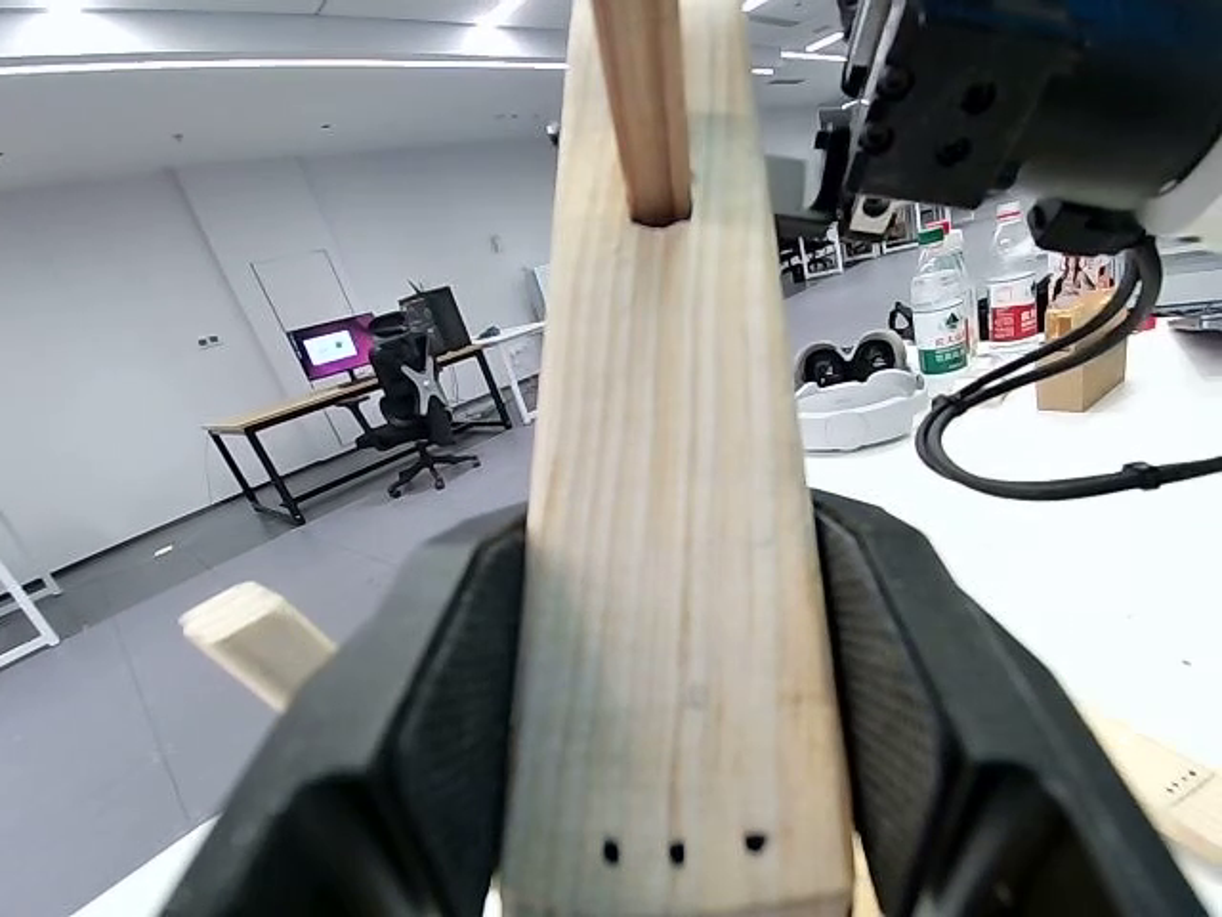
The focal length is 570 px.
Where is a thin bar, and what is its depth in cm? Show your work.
Location: (638, 106)
Opposite edges: (612, 115), (686, 109)
Span in pixels = sqrt((686 - 612)**2 + (115 - 109)**2) = 74 px
Physical span ~ 1.1 cm
Distance from the camera = focal length * physical span / span in pixels = 570 * 1.1 / 74 = 8.5 cm
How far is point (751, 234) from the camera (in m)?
0.099
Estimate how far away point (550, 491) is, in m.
0.087
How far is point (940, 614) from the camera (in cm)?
6.4
